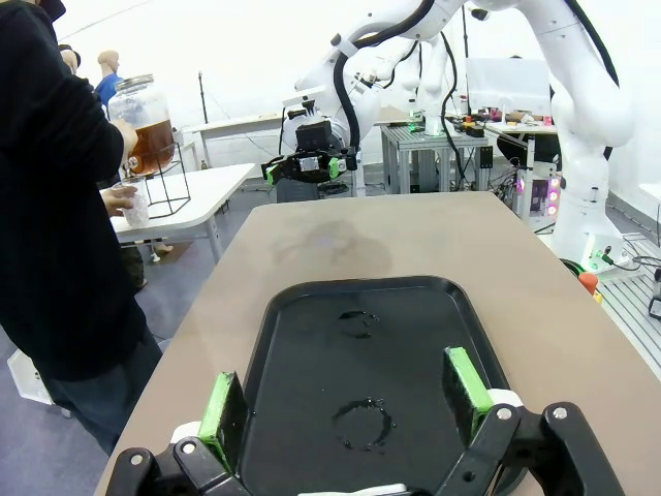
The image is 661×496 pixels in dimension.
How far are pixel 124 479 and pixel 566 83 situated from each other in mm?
792

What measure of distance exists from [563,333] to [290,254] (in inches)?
17.80

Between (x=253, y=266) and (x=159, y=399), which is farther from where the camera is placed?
(x=253, y=266)

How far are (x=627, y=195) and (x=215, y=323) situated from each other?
3.47 metres

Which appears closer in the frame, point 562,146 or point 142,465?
point 142,465

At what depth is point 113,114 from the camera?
0.75m

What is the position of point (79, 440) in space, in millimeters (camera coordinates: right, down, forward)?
(-1089, 719, 1169)

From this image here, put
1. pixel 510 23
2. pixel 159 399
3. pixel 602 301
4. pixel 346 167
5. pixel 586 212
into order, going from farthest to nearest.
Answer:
pixel 510 23 > pixel 586 212 > pixel 602 301 > pixel 346 167 > pixel 159 399

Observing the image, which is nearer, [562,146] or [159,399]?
[159,399]

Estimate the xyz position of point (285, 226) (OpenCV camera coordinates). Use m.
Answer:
(-0.112, -0.087, 0.763)

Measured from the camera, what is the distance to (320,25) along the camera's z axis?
123.84 inches

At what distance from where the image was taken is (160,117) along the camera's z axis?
810 millimetres

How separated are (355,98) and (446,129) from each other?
1731mm

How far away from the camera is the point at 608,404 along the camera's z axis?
302mm

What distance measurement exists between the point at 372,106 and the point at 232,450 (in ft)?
2.26

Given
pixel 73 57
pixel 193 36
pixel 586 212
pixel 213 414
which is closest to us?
pixel 213 414

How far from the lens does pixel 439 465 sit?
282 mm

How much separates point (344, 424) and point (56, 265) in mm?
439

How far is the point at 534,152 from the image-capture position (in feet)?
7.87

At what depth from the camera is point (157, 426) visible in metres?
0.33

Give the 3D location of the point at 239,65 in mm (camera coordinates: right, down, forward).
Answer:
(-1035, -2095, 3363)

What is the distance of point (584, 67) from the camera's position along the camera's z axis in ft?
1.65

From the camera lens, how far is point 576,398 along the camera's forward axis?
31.7 centimetres
